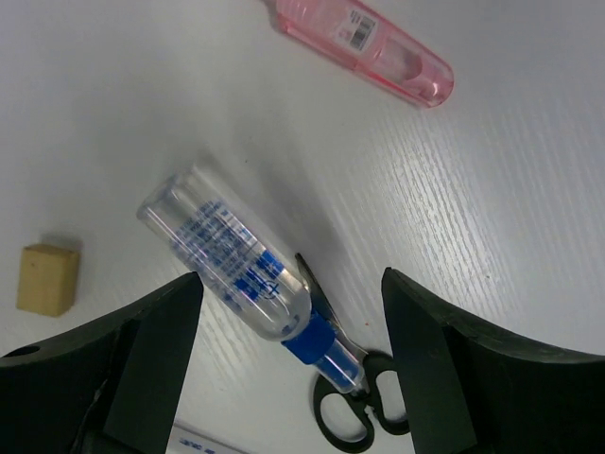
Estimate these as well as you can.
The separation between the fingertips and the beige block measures 0.125m.
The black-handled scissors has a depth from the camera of 0.203m.
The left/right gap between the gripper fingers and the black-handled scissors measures 0.035m right.
